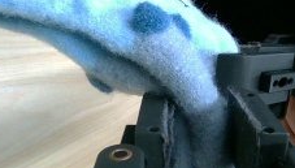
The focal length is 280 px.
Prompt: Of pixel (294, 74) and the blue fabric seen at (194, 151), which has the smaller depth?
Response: The blue fabric seen at (194, 151).

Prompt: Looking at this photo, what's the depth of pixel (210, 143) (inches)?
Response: Around 3.4 in.

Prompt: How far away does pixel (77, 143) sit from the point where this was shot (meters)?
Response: Around 0.232 m.

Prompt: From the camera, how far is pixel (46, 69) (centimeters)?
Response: Around 24.6 cm.

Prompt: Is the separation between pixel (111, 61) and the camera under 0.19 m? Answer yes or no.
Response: Yes.

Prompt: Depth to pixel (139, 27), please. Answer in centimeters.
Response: Around 8.3 cm.

